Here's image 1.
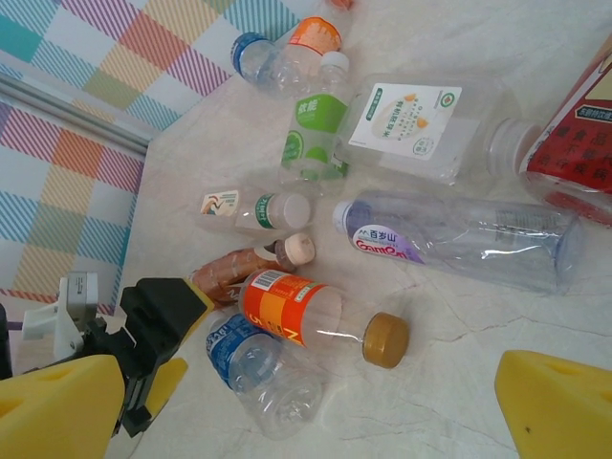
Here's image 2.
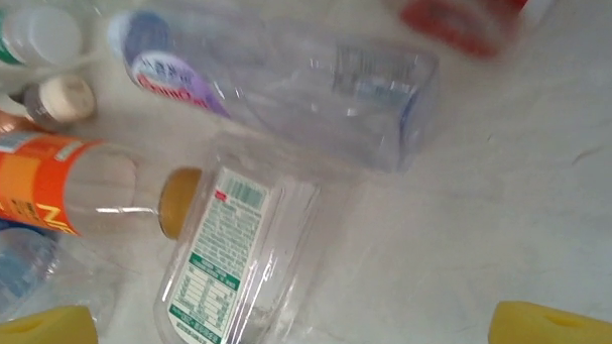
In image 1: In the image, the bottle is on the right.
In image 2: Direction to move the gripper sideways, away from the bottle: right.
